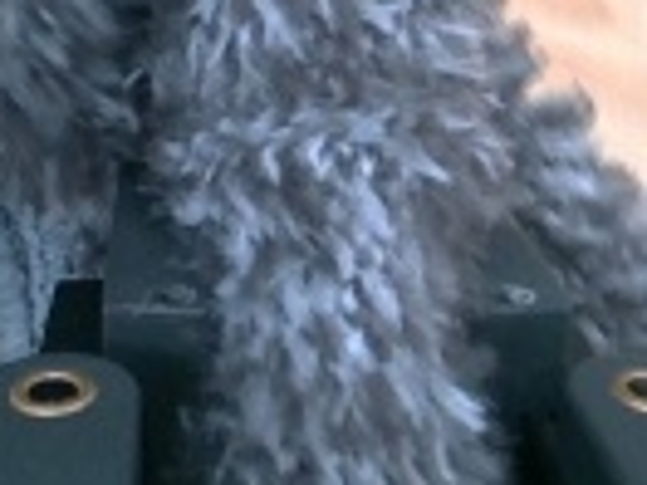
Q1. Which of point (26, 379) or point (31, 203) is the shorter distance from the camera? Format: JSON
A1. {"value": "point (26, 379)"}

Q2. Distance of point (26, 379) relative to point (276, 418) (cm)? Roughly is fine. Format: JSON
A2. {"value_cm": 2}

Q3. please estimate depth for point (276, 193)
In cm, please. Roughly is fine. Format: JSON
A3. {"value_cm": 8}

